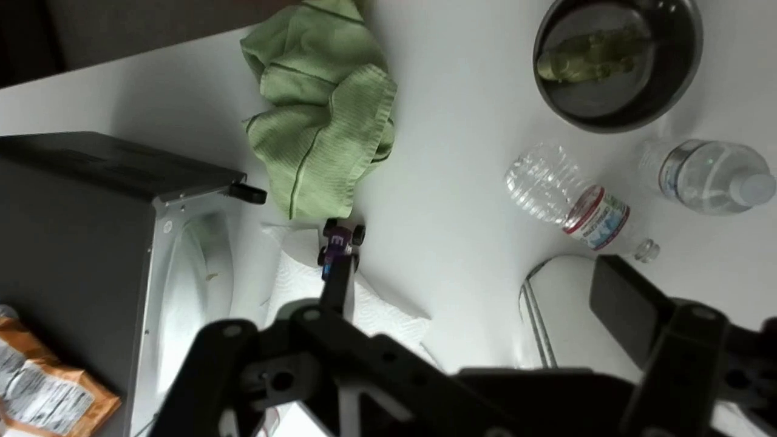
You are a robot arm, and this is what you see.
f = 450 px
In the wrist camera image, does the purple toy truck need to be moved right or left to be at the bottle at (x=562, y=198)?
right

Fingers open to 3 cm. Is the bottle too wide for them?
Yes

